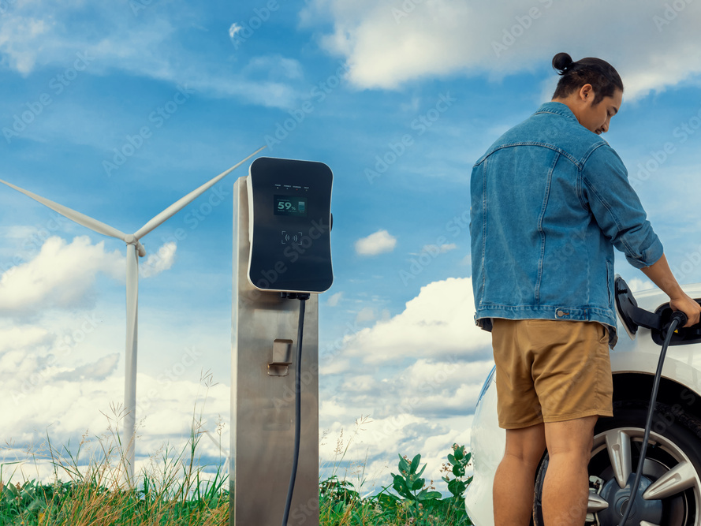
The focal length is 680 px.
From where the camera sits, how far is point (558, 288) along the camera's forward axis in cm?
208

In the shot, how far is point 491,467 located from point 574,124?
1266mm

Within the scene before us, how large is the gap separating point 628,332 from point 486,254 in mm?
603

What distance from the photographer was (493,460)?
2.52 m

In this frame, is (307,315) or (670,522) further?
(307,315)

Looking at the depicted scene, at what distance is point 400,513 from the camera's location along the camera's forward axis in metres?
3.97

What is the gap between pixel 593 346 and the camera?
206cm

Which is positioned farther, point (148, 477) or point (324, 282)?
point (148, 477)

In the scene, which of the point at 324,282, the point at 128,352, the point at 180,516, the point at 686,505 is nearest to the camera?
the point at 686,505

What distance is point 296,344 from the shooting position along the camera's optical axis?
298cm

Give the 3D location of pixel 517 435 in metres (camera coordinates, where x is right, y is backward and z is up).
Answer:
(0.55, -2.25, -0.57)

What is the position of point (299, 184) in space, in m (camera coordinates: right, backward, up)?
(-0.22, -2.95, 0.34)

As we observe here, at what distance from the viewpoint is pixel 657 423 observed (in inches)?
91.9

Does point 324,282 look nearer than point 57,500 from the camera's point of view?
Yes

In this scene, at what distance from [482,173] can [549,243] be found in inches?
15.6

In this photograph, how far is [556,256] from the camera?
2.11 meters

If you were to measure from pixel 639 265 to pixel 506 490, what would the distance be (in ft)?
2.81

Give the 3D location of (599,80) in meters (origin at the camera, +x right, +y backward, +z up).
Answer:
(0.88, -2.41, 0.65)

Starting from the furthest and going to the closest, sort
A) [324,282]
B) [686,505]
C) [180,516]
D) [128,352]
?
1. [128,352]
2. [180,516]
3. [324,282]
4. [686,505]

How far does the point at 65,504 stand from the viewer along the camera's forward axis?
135 inches

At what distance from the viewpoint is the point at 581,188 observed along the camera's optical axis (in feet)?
7.06

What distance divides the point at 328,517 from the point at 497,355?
189 centimetres

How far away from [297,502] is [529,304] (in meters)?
1.44
